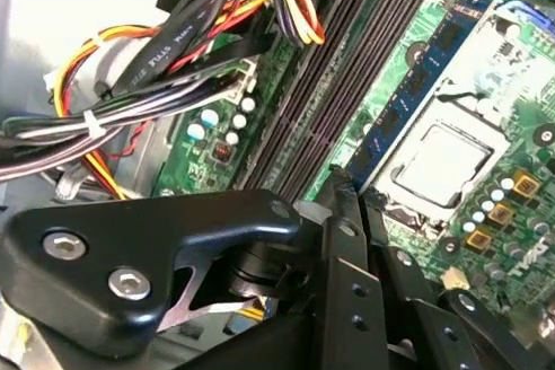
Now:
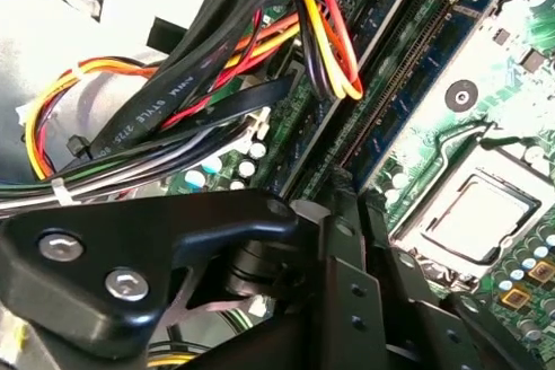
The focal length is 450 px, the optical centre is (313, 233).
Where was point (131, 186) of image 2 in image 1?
[147, 118]
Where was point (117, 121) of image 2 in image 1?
[133, 66]
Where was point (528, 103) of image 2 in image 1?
[476, 61]
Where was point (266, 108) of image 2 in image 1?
[253, 64]
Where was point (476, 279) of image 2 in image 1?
[443, 222]
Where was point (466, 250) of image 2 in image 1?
[432, 196]
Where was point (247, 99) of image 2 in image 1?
[236, 50]
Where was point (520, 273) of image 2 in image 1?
[481, 215]
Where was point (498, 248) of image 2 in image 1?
[460, 193]
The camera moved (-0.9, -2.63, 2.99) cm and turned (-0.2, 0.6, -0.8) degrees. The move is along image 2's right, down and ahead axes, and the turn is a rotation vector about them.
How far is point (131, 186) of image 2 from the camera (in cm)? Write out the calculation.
Same point in image 1: (147, 118)
Lens distortion: small
Without the rotation = (147, 118) rotated by (0.2, -0.6, 0.8) degrees = (143, 114)
Parallax in y = 114 - 186 = -72 px
Pixels from centre = 114 - 233 = -119 px
Depth = (focal length × move down - pixels from centre × move ahead) / parallax = (450 × (-2.63) - (-119) × 2.99) / (-72) = (-1183.5 - (-355.81)) / (-72) = -827.69 / (-72) = 11.5 cm
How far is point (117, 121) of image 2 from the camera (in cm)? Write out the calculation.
Same point in image 1: (133, 66)
Lens distortion: small
Without the rotation = (133, 66) rotated by (0.2, -0.6, 0.8) degrees = (130, 61)
Parallax in y = 61 - 121 = -60 px
Pixels from centre = 61 - 233 = -172 px
Depth = (focal length × move down - pixels from centre × move ahead) / parallax = (450 × (-2.63) - (-172) × 2.99) / (-60) = (-1183.5 - (-514.28)) / (-60) = -669.22 / (-60) = 11.2 cm
